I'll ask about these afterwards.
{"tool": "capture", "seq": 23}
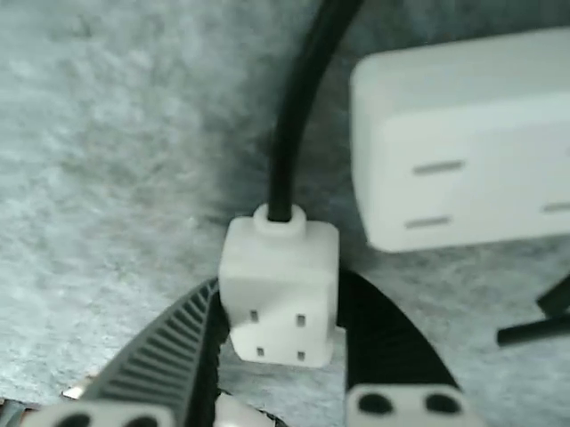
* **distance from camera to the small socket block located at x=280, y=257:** 9.6 centimetres
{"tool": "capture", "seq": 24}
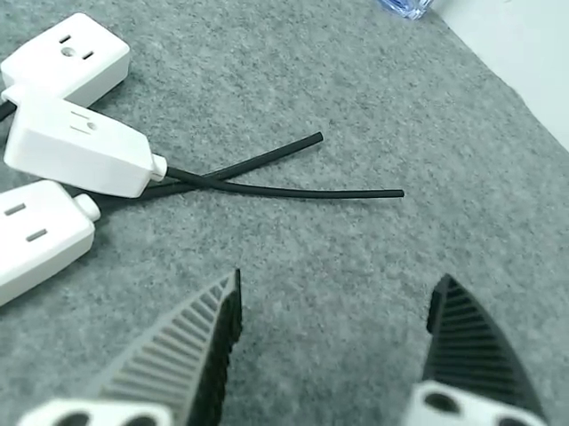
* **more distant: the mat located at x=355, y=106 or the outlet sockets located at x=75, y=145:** The mat
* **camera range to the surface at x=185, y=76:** 18.6 centimetres
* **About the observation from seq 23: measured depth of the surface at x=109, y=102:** 8.7 centimetres
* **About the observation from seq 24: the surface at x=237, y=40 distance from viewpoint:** 21.0 centimetres
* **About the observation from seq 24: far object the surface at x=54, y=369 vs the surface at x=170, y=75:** The surface at x=170, y=75
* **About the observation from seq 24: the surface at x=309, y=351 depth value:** 15.8 centimetres
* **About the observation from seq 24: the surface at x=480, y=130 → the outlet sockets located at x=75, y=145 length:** 24.4 centimetres
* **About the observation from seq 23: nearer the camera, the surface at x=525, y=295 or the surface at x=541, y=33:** The surface at x=541, y=33
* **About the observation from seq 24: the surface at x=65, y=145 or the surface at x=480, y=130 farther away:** The surface at x=480, y=130
